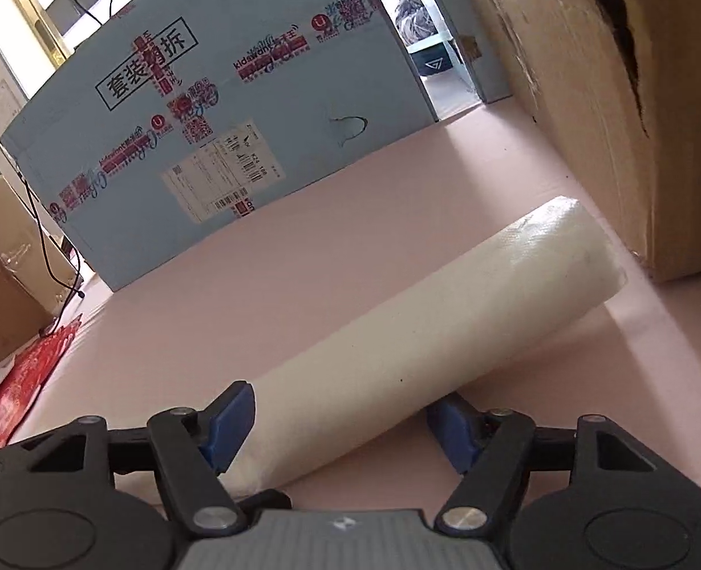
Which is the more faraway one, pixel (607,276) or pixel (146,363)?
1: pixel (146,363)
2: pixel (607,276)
1
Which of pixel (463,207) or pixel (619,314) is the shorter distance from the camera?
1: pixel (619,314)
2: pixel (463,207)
1
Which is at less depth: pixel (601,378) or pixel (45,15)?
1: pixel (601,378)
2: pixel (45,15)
1
